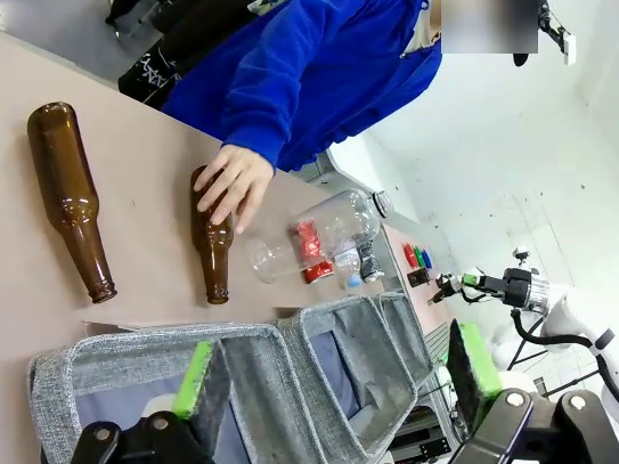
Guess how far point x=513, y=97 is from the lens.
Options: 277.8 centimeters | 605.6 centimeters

277.8 centimeters

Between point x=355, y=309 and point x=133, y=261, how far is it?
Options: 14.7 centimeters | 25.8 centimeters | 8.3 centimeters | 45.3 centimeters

45.3 centimeters

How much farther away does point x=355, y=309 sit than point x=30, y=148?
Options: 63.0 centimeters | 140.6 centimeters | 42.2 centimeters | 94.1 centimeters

42.2 centimeters

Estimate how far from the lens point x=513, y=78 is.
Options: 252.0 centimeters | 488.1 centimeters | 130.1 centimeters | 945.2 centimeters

252.0 centimeters

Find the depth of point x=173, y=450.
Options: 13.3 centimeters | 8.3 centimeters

8.3 centimeters

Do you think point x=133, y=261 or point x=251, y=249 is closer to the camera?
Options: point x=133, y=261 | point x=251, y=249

point x=133, y=261

